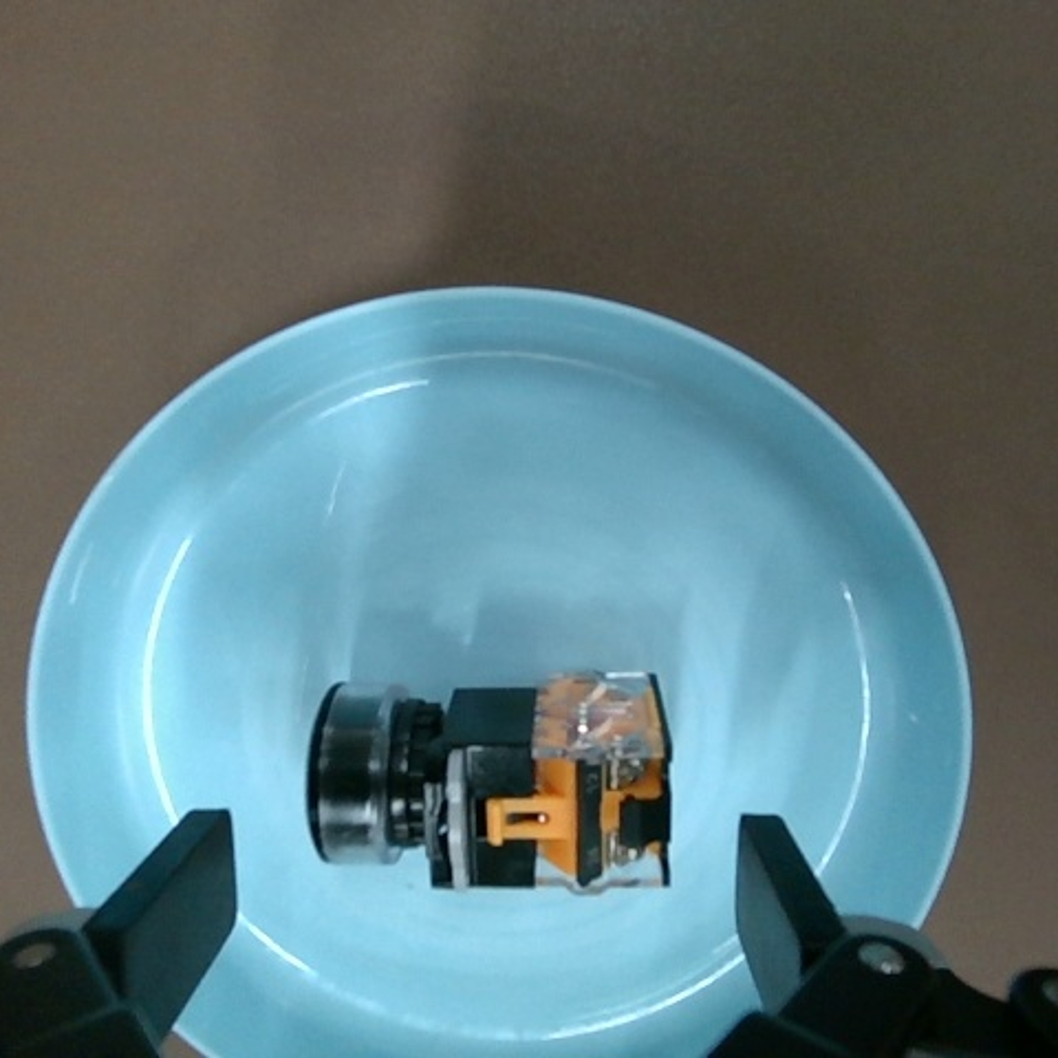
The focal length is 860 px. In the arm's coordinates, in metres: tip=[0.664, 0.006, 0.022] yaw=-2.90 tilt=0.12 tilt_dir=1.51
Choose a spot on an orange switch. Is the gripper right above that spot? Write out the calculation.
Orange switch: pixel (488, 781)
Going straight down, the gripper lands at: (484, 861)
Gap right in the image ≈ 0.002 m
Gap up in the image ≈ 0.022 m
Image right, in the arm's axes = (cos(yaw), sin(yaw)) = (cos(-2.90), sin(-2.90)) = (-0.971, -0.239)
Image up, in the arm's axes = (-sin(yaw), cos(yaw)) = (0.239, -0.971)
Move = gap right * image right + gap up * image up = 0.002 * (-0.971, -0.239) + 0.022 * (0.239, -0.971) = (0.003, -0.022) m
New position = tip + move = (0.664, 0.006) + (0.003, -0.022) = (0.667, -0.016) m
Length of the move = sqrt(0.003^2 + (-0.022)^2) = 0.022 m
Lined up (within 0.02 m)? 0.022 >= 0.02, so no
